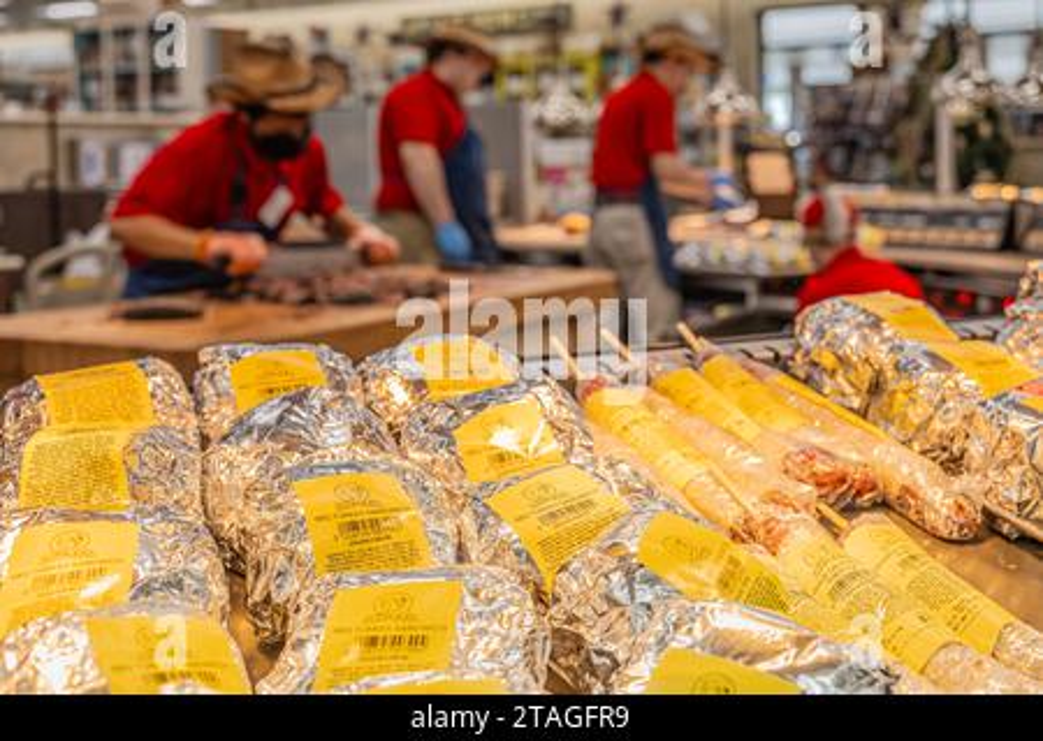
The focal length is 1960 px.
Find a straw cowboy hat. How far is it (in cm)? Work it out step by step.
Location: (281, 79)
Endpoints: (214, 82), (346, 82)
Span in the image = 346 − 214 = 132 px
Real span ≈ 33.1 cm
Distance from the camera = focal length × real span ÷ span in the image = 1960 × 33.1 ÷ 132 = 491.5 cm
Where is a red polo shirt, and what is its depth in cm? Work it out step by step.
Location: (214, 172)
Endpoints: (124, 193), (327, 172)
Span in the image = √((327 − 124)² + (193 − 172)²) = 204 px
Real span ≈ 50.8 cm
Distance from the camera = focal length × real span ÷ span in the image = 1960 × 50.8 ÷ 204 = 488.1 cm
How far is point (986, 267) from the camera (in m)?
6.305
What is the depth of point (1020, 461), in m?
2.742
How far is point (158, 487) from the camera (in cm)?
256.6
